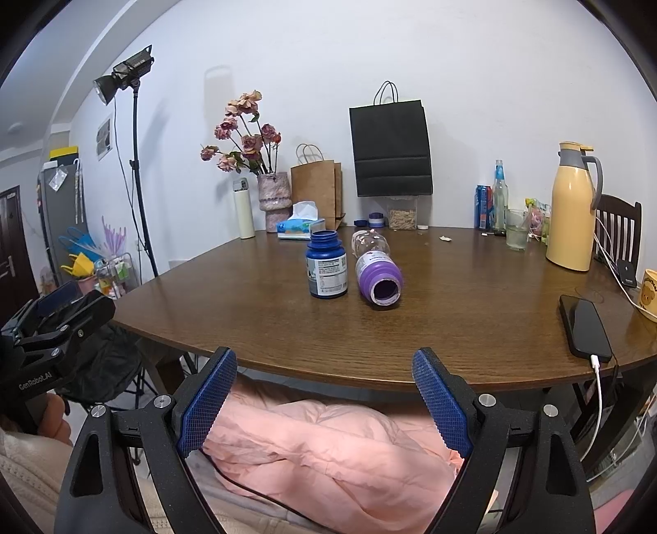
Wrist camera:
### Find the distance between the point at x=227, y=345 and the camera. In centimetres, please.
29.8 centimetres

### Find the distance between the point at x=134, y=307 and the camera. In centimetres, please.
42.8 centimetres

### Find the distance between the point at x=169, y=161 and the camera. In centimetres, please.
113.8 centimetres

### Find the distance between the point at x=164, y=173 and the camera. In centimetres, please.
118.3 centimetres

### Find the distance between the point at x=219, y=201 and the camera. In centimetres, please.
113.7 centimetres

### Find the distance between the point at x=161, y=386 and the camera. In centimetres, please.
51.3 centimetres

